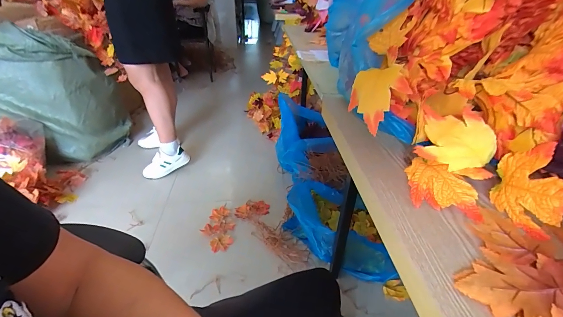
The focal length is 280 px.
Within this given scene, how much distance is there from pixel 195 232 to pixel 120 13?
1.09m

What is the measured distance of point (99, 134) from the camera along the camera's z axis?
1.72 meters

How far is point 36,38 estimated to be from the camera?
4.691ft

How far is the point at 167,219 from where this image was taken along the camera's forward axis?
4.493 feet

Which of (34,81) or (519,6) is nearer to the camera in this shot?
(519,6)

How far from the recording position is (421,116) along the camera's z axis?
1.112ft

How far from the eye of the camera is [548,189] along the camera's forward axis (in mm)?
260

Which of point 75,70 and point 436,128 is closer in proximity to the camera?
point 436,128

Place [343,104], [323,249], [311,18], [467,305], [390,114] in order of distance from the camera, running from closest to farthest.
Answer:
[467,305] → [390,114] → [343,104] → [323,249] → [311,18]

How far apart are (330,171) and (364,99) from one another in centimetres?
103.2

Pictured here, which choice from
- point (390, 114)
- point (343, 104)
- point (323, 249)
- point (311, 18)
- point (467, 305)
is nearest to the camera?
point (467, 305)

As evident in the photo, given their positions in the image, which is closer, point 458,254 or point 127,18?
point 458,254

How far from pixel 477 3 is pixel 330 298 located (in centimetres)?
53.7

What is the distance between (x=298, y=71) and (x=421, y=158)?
146.8cm

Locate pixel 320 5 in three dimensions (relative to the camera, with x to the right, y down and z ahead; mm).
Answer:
(183, -709, 1287)

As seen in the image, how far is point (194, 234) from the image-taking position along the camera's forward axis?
124.5cm

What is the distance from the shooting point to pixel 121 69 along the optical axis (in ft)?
5.78

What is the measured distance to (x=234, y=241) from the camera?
1.22 metres

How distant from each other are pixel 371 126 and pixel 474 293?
220mm

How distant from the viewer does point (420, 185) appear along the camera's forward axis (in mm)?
326

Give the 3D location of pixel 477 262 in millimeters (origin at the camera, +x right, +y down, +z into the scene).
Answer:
(178, 94, 251)

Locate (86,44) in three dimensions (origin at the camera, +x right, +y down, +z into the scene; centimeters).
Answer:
(-116.8, -68.3, 166.0)

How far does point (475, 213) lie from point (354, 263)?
83.7 cm
